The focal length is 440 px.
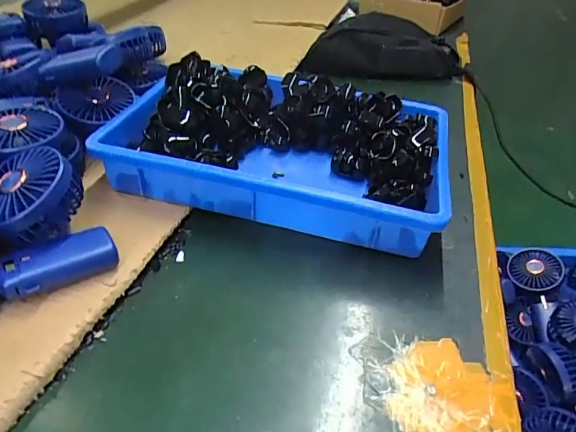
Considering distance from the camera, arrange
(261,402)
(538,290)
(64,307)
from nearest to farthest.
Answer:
(261,402), (64,307), (538,290)

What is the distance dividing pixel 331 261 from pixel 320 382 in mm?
129

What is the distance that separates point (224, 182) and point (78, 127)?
0.199 metres

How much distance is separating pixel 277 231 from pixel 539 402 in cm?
45.8

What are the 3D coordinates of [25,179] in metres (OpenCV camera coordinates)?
(-0.225, -0.031, 0.377)

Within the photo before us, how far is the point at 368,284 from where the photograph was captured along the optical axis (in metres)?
0.420

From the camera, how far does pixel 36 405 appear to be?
12.75 inches

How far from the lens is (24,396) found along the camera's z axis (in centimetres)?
31.7

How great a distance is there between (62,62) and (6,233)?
0.231 metres

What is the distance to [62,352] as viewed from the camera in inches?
13.61

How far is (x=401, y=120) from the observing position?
537 millimetres

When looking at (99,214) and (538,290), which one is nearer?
(99,214)

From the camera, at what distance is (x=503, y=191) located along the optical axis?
1.611m

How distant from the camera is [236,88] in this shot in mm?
567

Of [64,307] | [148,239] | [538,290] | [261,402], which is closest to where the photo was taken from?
[261,402]

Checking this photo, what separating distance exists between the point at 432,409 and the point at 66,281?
1.027ft

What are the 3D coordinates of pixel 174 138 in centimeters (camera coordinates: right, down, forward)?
(-13.3, -9.1, 51.8)

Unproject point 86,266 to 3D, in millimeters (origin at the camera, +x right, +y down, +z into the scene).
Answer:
(-173, 43, 377)

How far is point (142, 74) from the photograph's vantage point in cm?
65.6

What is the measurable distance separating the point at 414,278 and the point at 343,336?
0.103 metres

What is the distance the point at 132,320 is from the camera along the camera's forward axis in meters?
0.380

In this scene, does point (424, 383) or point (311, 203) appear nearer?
point (424, 383)

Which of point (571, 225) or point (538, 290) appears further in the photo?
point (571, 225)
